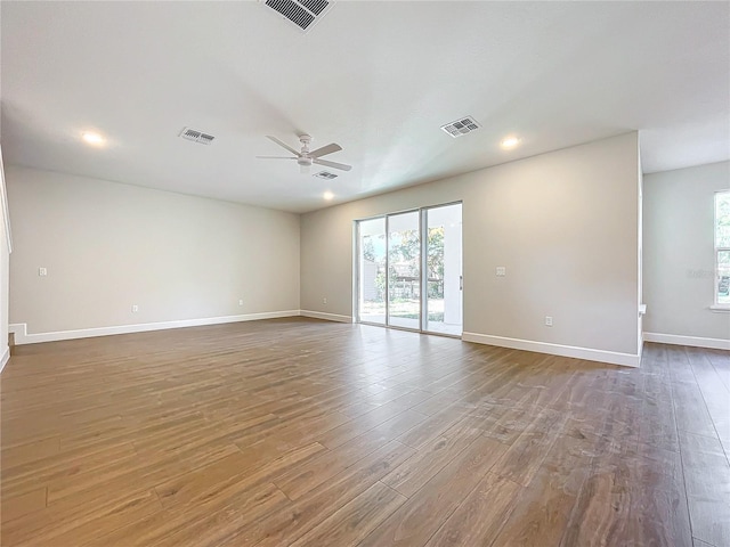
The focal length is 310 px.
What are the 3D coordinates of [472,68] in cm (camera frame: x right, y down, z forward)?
(92, -175, 264)

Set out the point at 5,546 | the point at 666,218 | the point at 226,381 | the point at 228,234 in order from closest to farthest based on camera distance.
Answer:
1. the point at 5,546
2. the point at 226,381
3. the point at 666,218
4. the point at 228,234

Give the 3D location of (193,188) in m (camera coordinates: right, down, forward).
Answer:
(-3.55, -1.76, 6.38)

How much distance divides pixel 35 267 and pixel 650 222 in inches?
413

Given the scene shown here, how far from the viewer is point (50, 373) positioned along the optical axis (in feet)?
11.7

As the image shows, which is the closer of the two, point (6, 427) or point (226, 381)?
point (6, 427)

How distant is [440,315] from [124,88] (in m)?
5.61

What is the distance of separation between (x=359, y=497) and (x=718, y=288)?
6.47 metres

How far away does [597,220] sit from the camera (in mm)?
4125

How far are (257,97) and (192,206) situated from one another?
475 centimetres

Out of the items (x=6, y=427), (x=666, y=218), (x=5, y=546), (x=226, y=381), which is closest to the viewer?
(x=5, y=546)

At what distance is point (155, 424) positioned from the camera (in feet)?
7.83

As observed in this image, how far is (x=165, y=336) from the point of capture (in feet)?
18.8

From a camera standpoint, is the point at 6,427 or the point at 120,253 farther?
the point at 120,253

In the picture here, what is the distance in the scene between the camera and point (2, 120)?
11.5ft

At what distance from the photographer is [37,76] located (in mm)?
2740

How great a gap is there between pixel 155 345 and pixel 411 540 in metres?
5.10

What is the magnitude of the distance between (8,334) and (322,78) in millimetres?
5853

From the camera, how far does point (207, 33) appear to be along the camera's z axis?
7.50 feet

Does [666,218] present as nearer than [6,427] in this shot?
No

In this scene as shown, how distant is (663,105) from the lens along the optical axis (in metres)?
3.24

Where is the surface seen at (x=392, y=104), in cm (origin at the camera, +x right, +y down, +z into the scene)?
(29, -176, 321)

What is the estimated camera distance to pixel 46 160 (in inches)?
187
